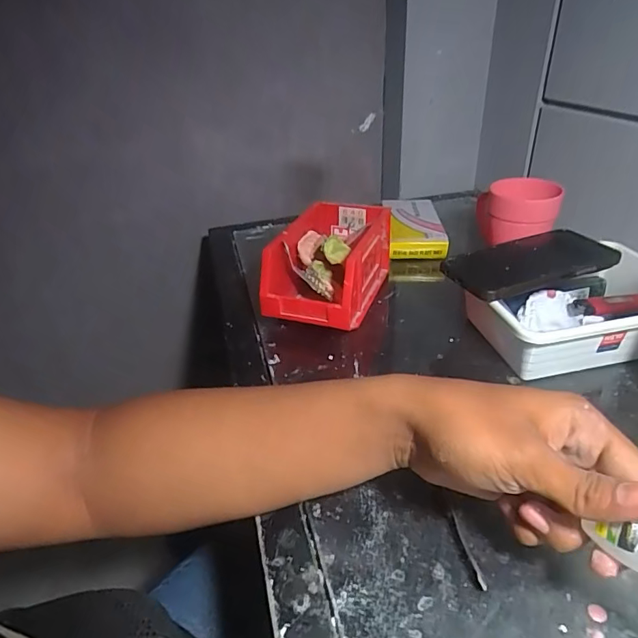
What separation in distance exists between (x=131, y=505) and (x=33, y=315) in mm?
618

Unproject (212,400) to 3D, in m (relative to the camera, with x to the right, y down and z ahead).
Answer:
(-0.074, 0.057, 0.322)

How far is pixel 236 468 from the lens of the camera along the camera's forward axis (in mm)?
298

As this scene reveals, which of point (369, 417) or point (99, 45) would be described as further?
point (99, 45)

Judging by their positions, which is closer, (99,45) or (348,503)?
(348,503)

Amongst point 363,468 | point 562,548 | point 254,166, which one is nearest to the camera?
point 562,548

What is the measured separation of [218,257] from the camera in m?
0.696

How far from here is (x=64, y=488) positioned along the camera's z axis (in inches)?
12.08

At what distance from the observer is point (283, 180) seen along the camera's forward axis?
0.815 metres

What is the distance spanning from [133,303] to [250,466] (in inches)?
22.87

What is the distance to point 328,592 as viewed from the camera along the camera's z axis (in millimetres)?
277

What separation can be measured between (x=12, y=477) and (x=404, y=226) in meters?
0.523

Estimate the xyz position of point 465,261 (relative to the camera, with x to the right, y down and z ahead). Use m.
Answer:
(0.148, -0.058, 0.466)

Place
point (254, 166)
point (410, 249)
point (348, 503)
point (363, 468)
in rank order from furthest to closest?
point (254, 166)
point (410, 249)
point (348, 503)
point (363, 468)

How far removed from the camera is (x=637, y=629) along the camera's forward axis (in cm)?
25.0

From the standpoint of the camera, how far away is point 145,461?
0.313 metres

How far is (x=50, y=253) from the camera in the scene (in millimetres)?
738

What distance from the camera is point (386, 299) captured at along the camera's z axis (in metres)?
0.540

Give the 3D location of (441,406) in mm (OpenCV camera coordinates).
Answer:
(68, 48, 255)

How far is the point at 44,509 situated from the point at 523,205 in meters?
0.517

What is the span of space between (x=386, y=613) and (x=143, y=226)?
2.183 ft

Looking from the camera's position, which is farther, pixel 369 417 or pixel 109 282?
pixel 109 282

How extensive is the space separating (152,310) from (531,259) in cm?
61.0
